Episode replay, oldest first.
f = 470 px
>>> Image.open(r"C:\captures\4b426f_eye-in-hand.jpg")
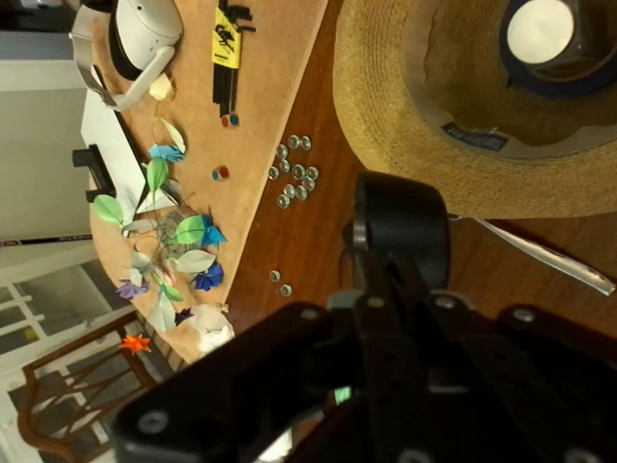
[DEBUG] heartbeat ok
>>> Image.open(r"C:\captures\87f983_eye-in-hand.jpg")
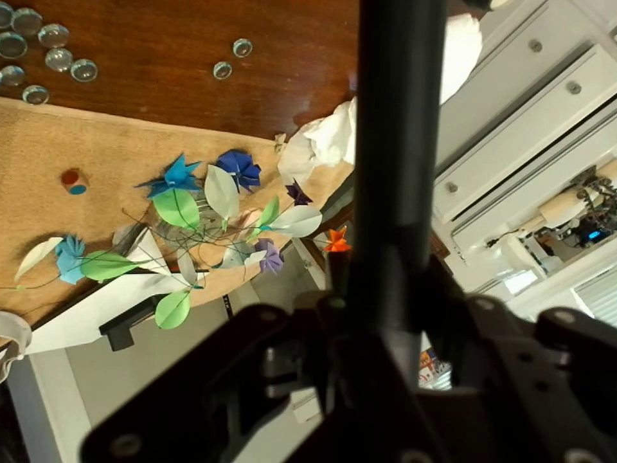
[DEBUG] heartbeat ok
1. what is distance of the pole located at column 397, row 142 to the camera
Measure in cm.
13
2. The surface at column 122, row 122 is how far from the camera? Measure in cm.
45
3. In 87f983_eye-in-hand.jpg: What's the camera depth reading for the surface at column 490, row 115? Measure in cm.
153
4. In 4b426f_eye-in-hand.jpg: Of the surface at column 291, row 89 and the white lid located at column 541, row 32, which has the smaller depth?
white lid located at column 541, row 32
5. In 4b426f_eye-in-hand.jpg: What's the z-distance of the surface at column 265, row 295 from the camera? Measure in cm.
78
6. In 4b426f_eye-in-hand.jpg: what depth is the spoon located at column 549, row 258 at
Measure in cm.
46
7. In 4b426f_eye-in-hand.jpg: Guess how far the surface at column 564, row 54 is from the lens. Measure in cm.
33
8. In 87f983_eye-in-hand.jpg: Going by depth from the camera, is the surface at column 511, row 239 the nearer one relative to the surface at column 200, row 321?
yes
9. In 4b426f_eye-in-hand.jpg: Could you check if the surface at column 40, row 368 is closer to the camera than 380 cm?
yes
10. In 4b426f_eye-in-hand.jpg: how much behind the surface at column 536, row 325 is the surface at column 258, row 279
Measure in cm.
66
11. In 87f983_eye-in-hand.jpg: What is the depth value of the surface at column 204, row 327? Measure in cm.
229
